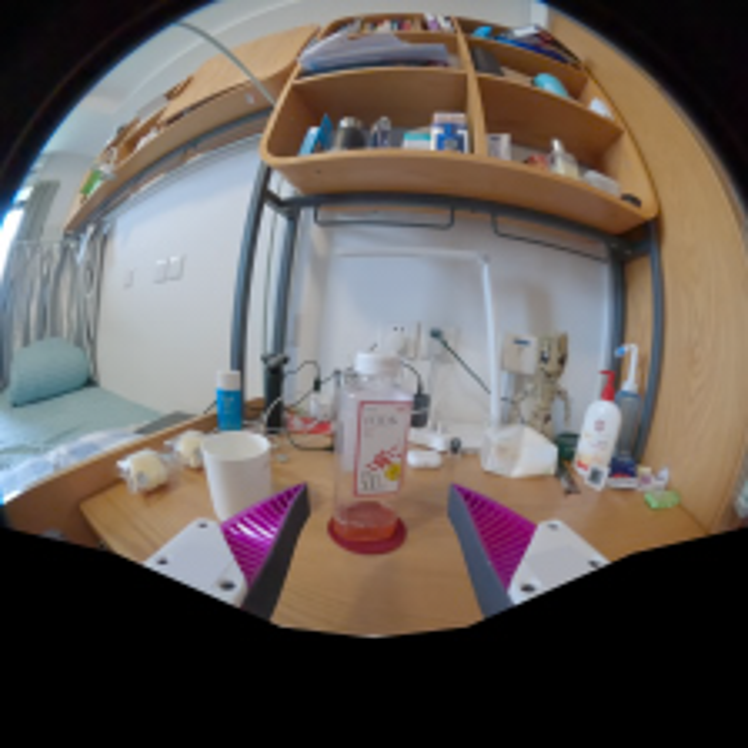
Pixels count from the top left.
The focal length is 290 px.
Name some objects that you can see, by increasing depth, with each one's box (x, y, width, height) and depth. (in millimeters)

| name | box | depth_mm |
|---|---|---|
| white cup | [200, 431, 70, 90] | 243 |
| clear plastic bottle | [331, 354, 83, 190] | 249 |
| red round coaster | [327, 518, 80, 36] | 279 |
| white lotion bottle | [574, 371, 47, 107] | 385 |
| white tissue pack | [481, 424, 77, 54] | 433 |
| blue spray can | [217, 371, 27, 60] | 442 |
| beige figurine | [511, 334, 60, 103] | 495 |
| white power adapter | [311, 394, 23, 27] | 627 |

